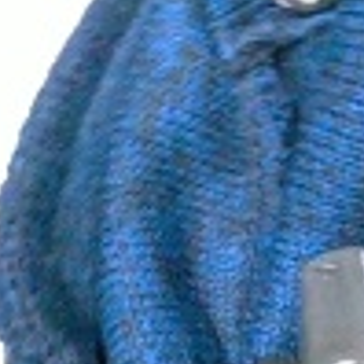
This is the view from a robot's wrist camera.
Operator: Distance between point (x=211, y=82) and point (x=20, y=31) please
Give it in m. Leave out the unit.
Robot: 0.051
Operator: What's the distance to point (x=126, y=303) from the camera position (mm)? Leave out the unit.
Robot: 127
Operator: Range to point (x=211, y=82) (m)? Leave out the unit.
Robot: 0.138
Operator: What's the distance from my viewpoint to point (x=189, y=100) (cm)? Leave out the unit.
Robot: 13.7
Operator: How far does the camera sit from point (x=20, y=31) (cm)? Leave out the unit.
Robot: 16.9
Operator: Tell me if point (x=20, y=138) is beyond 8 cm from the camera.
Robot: yes
